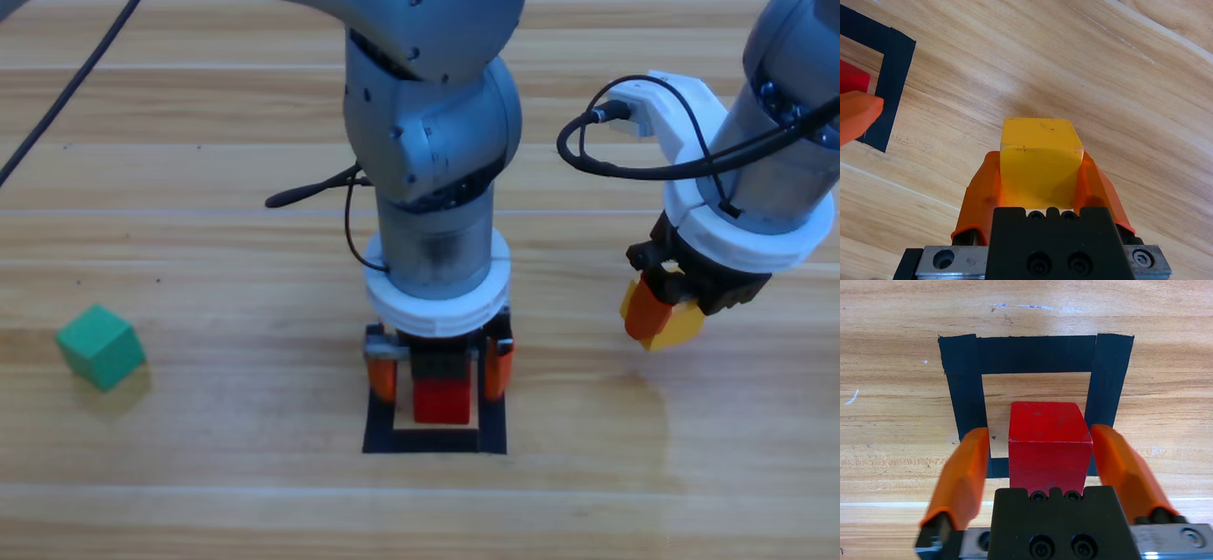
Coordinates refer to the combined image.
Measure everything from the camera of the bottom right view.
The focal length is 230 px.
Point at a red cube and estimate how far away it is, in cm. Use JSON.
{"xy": [1049, 449], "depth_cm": 10.5}
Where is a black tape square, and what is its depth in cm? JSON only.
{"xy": [1035, 355], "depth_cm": 12.4}
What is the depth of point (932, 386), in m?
0.133
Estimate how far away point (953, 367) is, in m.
0.127
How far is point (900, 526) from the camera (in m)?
0.205
